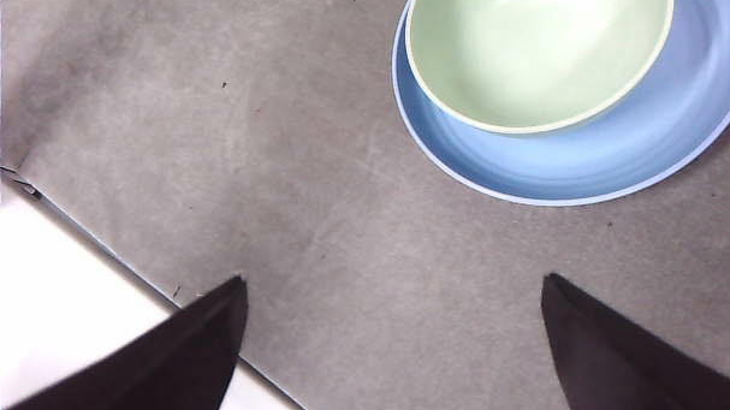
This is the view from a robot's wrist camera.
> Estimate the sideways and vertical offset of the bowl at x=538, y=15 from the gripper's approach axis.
right 9.2cm, then up 3.4cm
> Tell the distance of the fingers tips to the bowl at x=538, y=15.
27.6cm
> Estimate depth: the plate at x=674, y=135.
29.2cm
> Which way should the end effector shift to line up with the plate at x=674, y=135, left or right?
right
